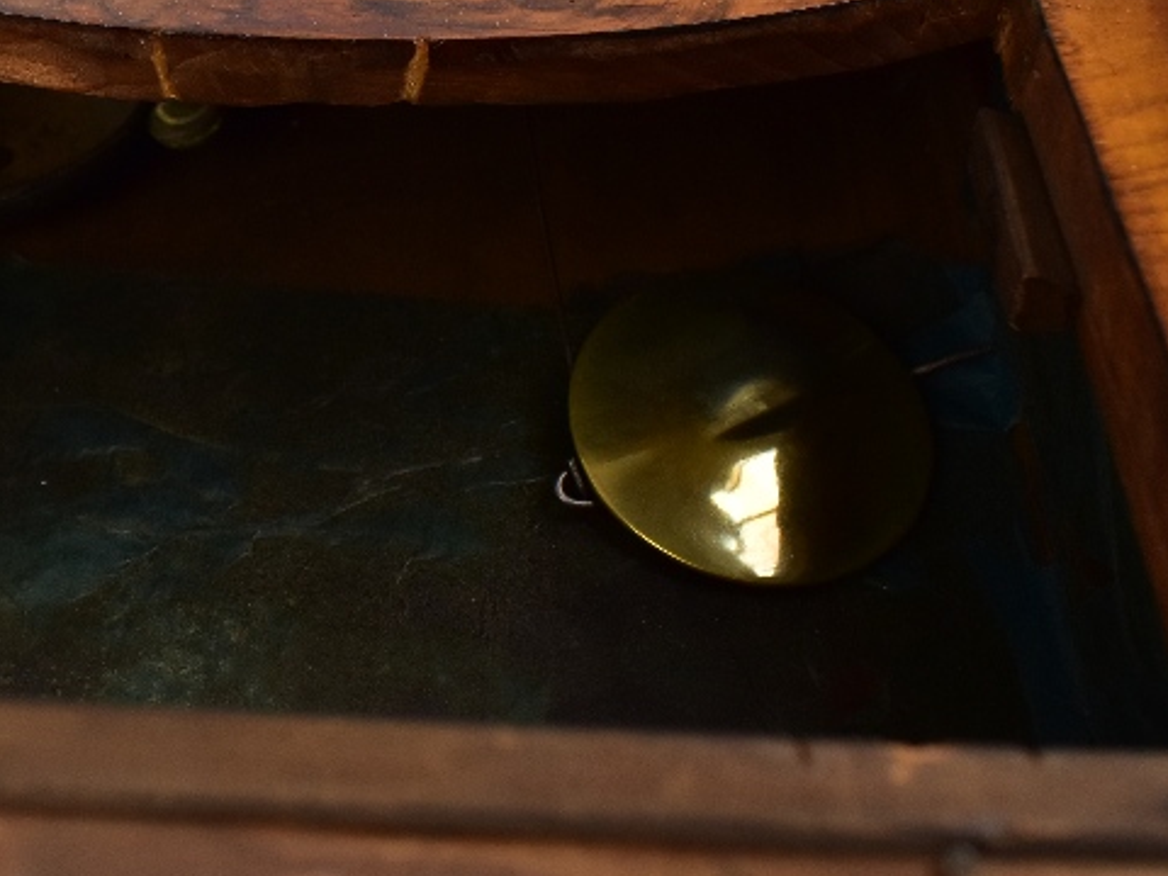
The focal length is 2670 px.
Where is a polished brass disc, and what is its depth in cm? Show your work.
Pixel: (750, 429)
Edge pixels: (577, 361), (923, 497)
Size in the image = √((923 − 577)² + (497 − 361)²) = 372 px
True size ≈ 7.1 cm
Distance from the camera = focal length × true size / size in the image = 2670 × 7.1 / 372 = 51.0 cm
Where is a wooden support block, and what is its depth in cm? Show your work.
Pixel: (1020, 227)
Edge pixels: (991, 110), (1047, 332)
Size in the image = √((1047 − 991)² + (332 − 110)²) = 229 px
True size ≈ 3.4 cm
Distance from the camera = focal length × true size / size in the image = 2670 × 3.4 / 229 = 39.6 cm
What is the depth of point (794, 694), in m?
0.484
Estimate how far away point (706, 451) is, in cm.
51.0
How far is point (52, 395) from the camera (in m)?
0.540
